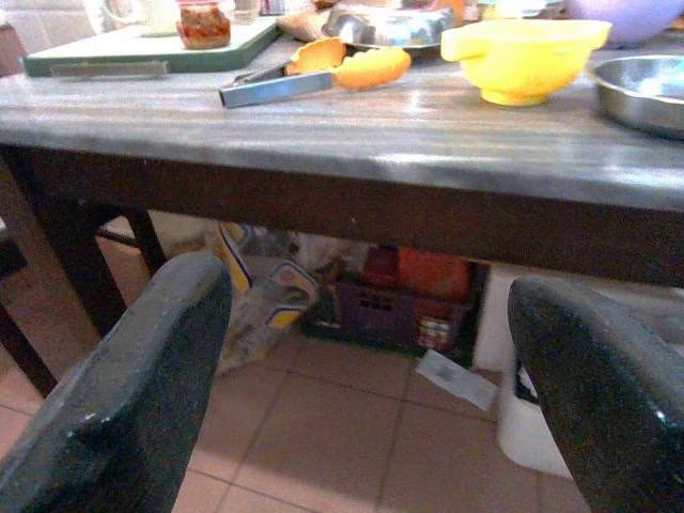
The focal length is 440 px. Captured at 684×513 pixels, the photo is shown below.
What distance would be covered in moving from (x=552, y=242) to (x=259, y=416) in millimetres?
811

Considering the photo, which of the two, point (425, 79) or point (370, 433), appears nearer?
point (425, 79)

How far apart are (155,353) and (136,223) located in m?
1.10

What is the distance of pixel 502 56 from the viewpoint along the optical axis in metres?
0.33

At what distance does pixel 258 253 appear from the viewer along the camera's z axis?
93.8 centimetres

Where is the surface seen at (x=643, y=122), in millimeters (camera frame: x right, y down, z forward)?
(202, -90, 293)

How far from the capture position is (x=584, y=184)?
257 mm

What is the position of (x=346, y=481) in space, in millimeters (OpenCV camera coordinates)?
(1, 437, 831)

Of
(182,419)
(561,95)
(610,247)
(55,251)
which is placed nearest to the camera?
(182,419)

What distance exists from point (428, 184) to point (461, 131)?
66 mm

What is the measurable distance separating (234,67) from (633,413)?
0.56 m

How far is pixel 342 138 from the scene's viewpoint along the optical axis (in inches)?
12.71

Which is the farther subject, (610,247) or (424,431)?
(424,431)

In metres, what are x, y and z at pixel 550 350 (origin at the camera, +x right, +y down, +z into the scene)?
(0.040, 0.019, 0.085)

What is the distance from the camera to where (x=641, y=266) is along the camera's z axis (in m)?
0.30

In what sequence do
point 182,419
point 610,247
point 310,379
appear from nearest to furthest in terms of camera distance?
point 182,419
point 610,247
point 310,379

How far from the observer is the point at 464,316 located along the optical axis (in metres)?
1.00

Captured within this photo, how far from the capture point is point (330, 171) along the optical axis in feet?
1.00

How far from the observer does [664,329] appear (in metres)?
0.71

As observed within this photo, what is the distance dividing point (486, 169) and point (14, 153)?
0.47 m

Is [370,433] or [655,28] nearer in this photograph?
[655,28]

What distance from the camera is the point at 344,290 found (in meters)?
1.01

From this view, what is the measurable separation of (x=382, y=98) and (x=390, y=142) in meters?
0.11
